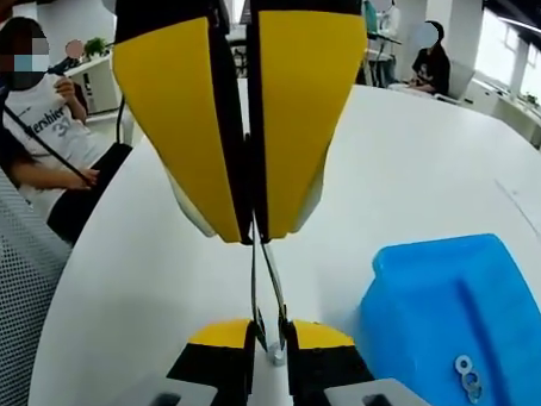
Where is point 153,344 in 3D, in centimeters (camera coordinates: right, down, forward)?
(-7.6, 9.0, 13.0)

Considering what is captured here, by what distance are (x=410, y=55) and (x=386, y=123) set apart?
401.8 centimetres

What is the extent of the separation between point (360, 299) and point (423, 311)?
2.03 inches

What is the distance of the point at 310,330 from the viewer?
9.1 centimetres

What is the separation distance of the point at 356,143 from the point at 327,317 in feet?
0.870

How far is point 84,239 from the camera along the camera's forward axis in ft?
0.627

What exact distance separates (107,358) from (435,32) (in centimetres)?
236.6

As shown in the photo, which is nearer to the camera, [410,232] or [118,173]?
[410,232]

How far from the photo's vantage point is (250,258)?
18.8 centimetres

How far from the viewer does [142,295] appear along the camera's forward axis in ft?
0.515

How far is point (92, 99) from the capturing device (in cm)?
255.2

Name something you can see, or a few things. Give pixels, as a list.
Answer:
- seated person (35, 119)

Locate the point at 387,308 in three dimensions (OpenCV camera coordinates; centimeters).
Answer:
(6.1, 5.5, 11.3)

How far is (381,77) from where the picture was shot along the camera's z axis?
2.010 metres

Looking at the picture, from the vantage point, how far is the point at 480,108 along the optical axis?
6.935ft

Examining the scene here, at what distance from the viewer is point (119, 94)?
2.581 meters

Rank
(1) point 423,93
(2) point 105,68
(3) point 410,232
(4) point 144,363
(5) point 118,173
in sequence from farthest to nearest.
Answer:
(2) point 105,68, (1) point 423,93, (5) point 118,173, (3) point 410,232, (4) point 144,363

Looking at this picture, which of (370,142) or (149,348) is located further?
(370,142)
